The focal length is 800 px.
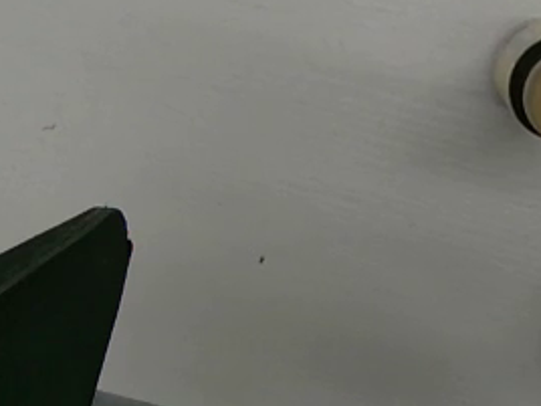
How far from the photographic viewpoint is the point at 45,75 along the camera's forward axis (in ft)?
1.37

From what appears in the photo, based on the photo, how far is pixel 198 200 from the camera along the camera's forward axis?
1.356 ft

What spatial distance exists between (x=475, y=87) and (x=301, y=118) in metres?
0.09

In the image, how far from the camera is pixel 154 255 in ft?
1.40

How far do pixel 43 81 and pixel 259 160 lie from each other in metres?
0.12

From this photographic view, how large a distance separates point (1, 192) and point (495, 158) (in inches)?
10.22

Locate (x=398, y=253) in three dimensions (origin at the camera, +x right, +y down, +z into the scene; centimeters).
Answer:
(6.4, 2.5, 39.3)

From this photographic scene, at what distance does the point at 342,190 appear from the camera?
393 mm

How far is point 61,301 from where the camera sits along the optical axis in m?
0.13

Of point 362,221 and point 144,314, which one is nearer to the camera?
point 362,221

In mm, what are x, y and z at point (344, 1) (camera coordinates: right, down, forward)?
(35, -96, 370)

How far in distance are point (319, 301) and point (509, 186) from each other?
113 mm

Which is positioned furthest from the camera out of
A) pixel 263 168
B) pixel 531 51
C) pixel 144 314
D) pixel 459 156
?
pixel 144 314

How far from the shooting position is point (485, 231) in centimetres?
37.9

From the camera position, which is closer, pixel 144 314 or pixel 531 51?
pixel 531 51

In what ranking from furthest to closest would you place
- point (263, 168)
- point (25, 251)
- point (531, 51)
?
point (263, 168) → point (531, 51) → point (25, 251)

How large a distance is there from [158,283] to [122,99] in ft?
0.32

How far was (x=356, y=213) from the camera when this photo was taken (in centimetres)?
39.4

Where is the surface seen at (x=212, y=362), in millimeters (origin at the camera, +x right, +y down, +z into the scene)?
(-29, 84, 434)

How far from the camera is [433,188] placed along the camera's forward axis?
1.249ft

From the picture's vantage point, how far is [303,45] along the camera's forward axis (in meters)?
0.38

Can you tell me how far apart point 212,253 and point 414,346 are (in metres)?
0.11

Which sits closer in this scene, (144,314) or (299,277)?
(299,277)
